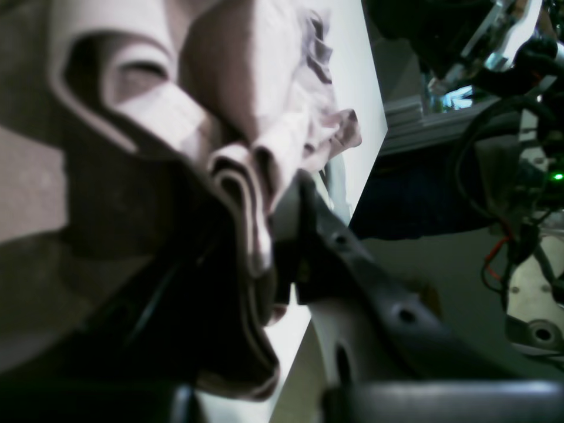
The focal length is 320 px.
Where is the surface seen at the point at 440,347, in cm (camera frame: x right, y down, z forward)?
(2.8, 2.4, 5.7)

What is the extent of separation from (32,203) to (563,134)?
1.258 feet

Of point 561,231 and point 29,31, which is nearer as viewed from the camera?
point 29,31

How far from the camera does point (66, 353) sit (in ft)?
0.171

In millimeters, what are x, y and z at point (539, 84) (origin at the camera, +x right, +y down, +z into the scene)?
(207, -103, 263)

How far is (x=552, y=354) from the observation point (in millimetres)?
305

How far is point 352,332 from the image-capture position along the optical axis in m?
0.071

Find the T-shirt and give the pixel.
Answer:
[217,118]

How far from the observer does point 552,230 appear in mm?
299

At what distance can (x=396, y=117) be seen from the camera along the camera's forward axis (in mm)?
767

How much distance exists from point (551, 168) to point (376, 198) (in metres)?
0.485

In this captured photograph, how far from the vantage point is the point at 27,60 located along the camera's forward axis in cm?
11.1

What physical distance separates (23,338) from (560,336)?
0.408 m

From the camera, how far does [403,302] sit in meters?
0.067

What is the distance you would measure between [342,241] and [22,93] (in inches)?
4.95

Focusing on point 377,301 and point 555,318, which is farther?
point 555,318

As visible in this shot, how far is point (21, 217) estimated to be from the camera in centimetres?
11.7

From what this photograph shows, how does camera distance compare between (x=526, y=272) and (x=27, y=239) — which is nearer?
(x=27, y=239)
